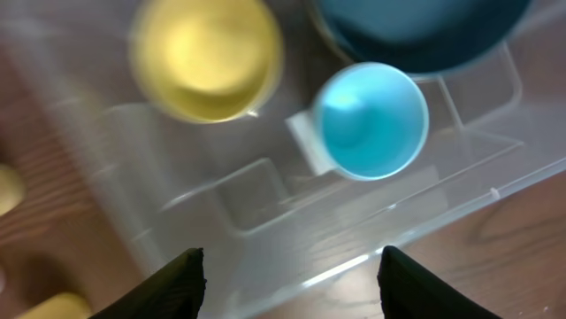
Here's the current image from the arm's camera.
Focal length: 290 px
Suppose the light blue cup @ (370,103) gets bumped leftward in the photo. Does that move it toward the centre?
yes
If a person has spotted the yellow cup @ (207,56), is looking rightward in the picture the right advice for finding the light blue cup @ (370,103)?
yes
